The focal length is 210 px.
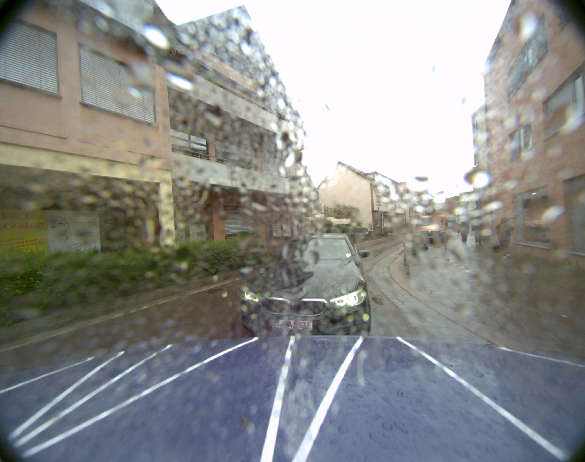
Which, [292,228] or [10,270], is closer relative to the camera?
[10,270]

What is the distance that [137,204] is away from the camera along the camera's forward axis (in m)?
8.20

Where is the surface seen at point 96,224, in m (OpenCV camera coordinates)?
(-7.07, -0.32, 7.35)

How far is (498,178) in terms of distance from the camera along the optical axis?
11125mm

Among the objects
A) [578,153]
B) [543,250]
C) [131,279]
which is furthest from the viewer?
[543,250]

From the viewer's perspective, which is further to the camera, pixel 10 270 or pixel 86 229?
pixel 86 229

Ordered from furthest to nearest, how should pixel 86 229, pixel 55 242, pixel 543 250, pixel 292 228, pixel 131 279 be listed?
pixel 292 228 > pixel 543 250 > pixel 86 229 > pixel 55 242 > pixel 131 279

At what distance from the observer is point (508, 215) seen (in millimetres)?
10180

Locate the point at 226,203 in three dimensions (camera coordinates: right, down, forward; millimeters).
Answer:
(-3608, -1588, 11066)

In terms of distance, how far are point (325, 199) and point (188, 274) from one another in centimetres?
2803

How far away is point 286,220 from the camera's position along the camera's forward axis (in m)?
14.6

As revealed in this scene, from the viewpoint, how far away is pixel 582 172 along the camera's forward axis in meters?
5.61

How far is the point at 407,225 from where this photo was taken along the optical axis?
42.3m

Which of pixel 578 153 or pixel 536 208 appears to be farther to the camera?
pixel 536 208

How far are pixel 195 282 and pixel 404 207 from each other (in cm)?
4490

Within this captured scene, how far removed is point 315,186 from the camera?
104ft

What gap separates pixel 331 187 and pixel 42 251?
29.2 meters

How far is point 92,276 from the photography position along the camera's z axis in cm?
420

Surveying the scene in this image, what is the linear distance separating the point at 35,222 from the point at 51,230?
408 millimetres

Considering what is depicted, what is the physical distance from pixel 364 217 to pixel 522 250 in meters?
19.3

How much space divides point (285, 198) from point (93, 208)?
9.13 meters

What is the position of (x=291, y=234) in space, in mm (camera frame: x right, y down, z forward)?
(-166, 50, 14661)

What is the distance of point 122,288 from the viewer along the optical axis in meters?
4.65
